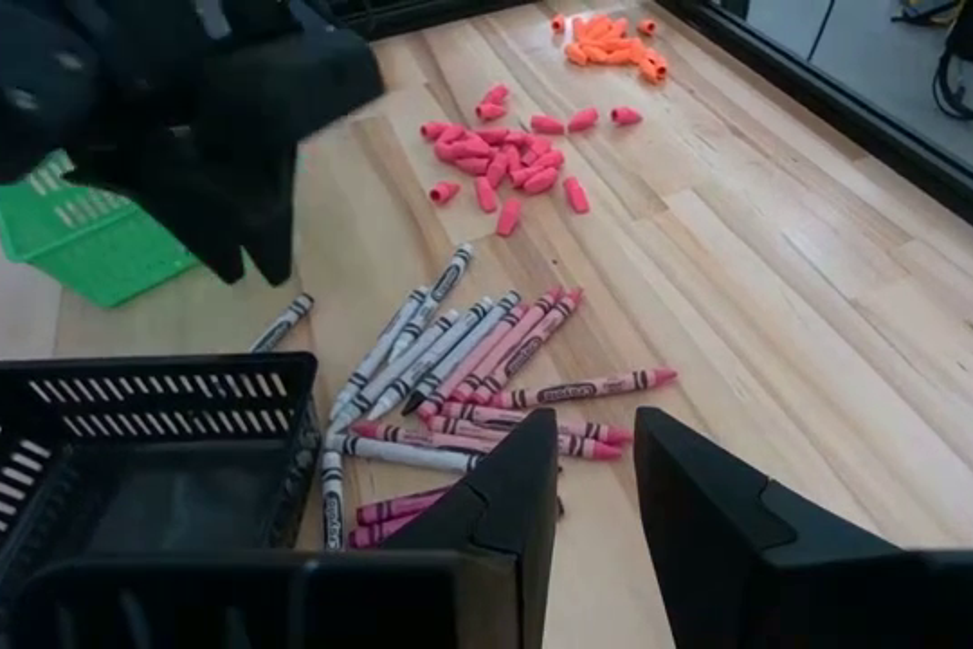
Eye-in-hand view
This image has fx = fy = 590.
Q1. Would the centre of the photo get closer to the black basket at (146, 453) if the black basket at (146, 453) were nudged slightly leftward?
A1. no

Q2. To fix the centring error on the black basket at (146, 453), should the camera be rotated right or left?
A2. left

